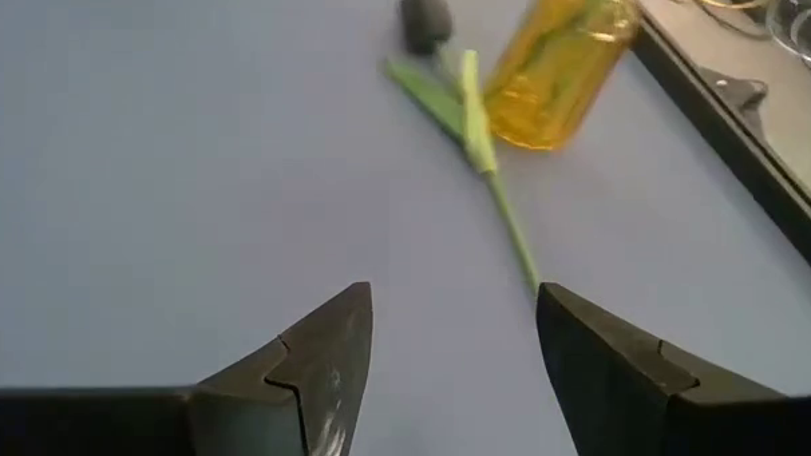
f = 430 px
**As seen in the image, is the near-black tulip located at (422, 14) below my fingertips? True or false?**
False.

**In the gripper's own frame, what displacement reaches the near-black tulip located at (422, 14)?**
0.8cm to the left, 9.0cm up and 22.7cm forward.

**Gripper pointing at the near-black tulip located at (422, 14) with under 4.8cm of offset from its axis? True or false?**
False.

